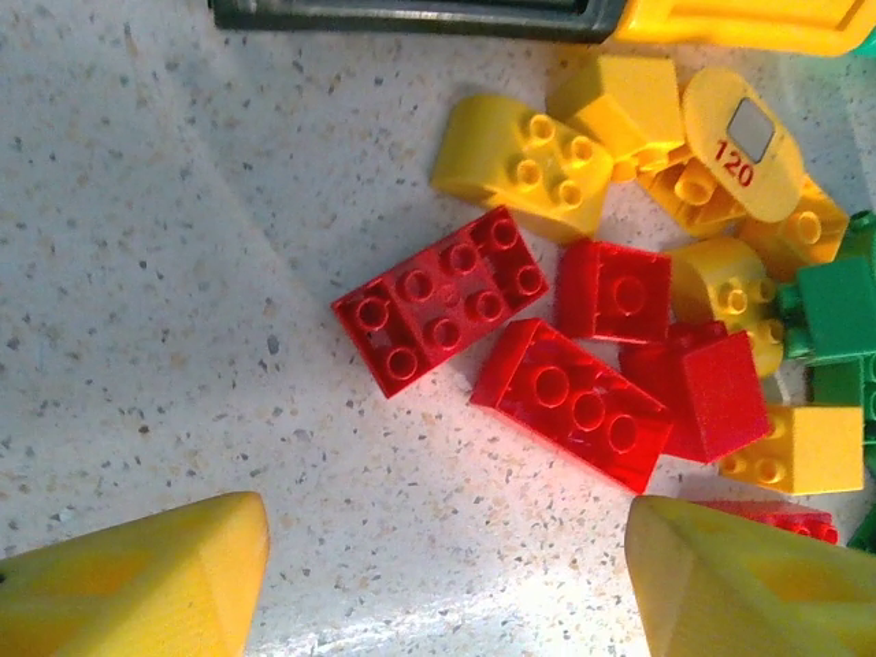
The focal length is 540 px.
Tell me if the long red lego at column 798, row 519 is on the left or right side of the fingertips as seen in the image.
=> right
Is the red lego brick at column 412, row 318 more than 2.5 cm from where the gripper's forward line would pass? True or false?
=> false
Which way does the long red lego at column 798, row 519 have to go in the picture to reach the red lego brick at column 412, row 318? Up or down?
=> up
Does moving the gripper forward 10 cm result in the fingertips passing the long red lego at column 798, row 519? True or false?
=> true
